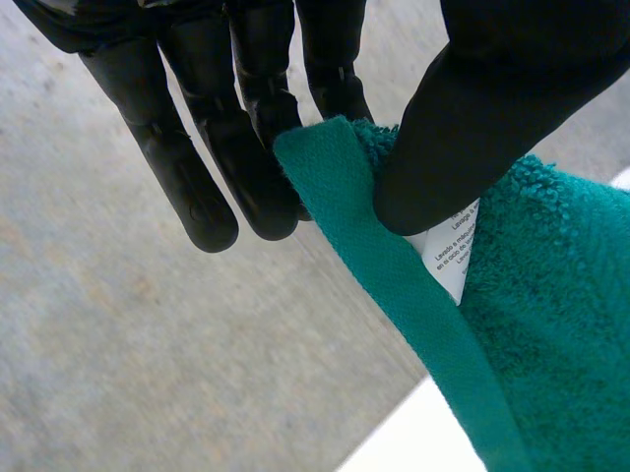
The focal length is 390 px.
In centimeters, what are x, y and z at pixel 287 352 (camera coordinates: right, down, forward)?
(-4.5, 18.1, 61.7)

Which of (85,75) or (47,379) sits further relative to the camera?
(85,75)

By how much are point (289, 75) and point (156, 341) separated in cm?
51.9

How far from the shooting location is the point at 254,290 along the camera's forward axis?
0.626 m

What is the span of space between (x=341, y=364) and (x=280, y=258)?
20.0 centimetres

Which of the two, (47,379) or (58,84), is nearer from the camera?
(47,379)

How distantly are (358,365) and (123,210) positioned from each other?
454mm

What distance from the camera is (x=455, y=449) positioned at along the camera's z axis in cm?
42.8

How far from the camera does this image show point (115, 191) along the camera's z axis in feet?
2.025

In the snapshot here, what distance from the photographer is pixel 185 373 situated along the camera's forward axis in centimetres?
58.2

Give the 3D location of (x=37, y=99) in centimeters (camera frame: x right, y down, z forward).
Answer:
(-45.3, -22.8, 62.4)

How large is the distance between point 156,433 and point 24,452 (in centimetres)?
16.9

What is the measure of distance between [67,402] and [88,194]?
31.1cm

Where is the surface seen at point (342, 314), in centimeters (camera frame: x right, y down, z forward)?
(4.3, 12.5, 64.6)

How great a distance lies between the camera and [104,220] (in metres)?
0.605

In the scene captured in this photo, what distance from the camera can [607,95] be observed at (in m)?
0.860

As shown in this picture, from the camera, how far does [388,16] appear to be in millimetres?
790

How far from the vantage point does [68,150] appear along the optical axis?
616 millimetres

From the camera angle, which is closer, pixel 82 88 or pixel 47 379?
pixel 47 379

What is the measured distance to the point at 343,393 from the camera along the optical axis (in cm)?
61.9

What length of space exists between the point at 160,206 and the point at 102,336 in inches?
8.49
